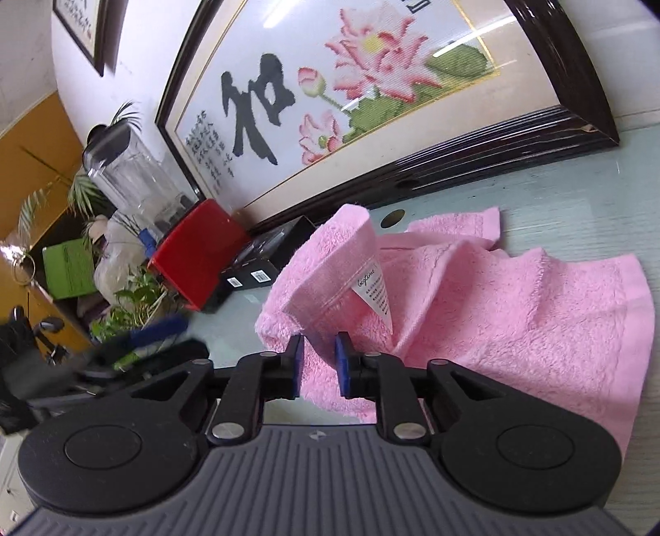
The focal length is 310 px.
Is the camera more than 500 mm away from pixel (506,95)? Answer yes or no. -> no
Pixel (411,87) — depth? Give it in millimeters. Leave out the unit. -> 279
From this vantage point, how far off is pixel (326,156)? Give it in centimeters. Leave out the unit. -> 42.4
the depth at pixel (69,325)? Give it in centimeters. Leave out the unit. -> 122.5
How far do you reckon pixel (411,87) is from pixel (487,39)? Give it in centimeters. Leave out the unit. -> 10.6
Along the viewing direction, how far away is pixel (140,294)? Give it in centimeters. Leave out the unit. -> 71.9
